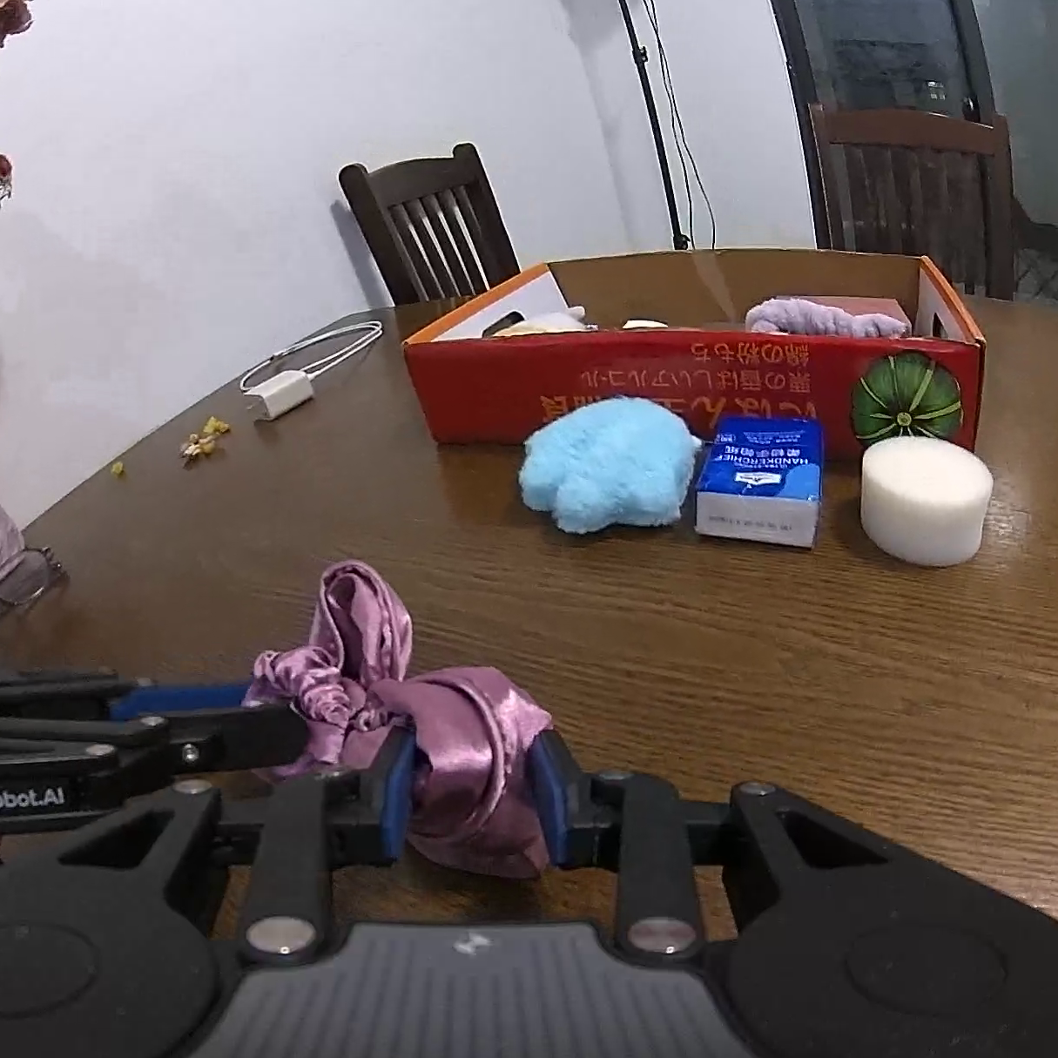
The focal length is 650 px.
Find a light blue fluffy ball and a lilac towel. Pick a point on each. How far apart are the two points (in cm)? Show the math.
Light blue fluffy ball: at (615, 461), depth: about 27.7 cm
Lilac towel: at (475, 724), depth: about 14.0 cm
Offset in the image plane: about 10.6 cm
Depth offset = 27.7 - 14.0 = 13.7 cm
Straight-line distance = sqrt(offset in the image plane^2 + depth offset^2) = sqrt(10.6^2 + 13.7^2) = 17.3 cm
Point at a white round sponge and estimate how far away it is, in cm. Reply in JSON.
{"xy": [925, 493], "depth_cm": 20.5}
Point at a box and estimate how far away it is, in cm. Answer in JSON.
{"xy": [484, 390], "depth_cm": 36.6}
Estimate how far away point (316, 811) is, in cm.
8.6
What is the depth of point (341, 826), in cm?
9.3
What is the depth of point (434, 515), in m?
0.343
